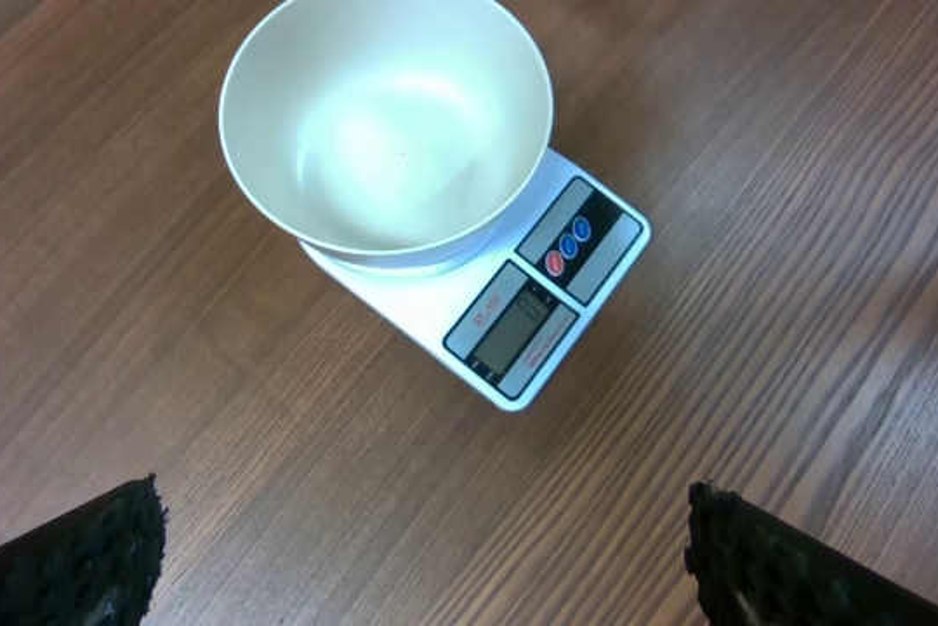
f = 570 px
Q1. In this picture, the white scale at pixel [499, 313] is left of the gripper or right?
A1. right

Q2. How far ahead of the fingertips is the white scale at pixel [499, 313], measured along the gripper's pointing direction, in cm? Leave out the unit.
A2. 23.2

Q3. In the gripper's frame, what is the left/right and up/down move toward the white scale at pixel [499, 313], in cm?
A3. 3.7 right and 7.5 down

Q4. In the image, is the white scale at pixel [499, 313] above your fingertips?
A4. yes

